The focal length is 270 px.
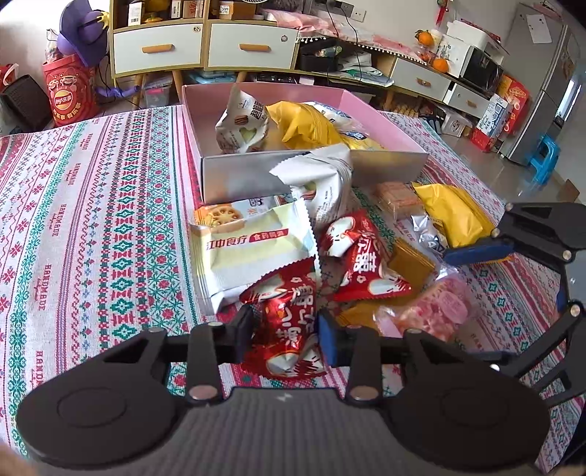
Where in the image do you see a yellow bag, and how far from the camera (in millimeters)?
[454, 212], 222 millimeters

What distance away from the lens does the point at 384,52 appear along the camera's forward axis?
3.548 ft

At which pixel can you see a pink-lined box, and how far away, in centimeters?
[388,161], 25.6 centimeters

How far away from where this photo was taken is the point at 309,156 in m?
0.204

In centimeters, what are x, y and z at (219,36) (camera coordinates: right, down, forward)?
(-25.7, -84.7, 81.0)

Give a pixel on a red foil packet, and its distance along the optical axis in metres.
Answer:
[286,329], 0.136 metres

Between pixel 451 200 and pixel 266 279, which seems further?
pixel 451 200

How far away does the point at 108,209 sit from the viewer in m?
0.200

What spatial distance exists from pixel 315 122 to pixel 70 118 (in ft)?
4.046

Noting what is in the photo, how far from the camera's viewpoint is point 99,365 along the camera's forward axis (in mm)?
61

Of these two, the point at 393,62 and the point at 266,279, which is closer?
the point at 266,279

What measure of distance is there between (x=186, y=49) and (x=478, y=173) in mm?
1677

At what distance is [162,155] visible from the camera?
261mm

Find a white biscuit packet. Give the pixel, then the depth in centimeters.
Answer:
[249, 252], 17.3 centimeters

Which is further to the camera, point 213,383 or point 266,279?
point 266,279

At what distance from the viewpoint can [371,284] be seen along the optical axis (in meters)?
0.171

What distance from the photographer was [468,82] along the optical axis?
1.207 meters

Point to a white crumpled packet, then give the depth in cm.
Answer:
(325,182), 18.7 cm

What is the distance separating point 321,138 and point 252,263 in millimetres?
163

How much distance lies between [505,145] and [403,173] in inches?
88.32

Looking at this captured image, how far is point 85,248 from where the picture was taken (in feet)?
0.564

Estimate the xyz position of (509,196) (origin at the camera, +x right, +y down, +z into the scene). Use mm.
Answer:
(1447, -350, 1287)
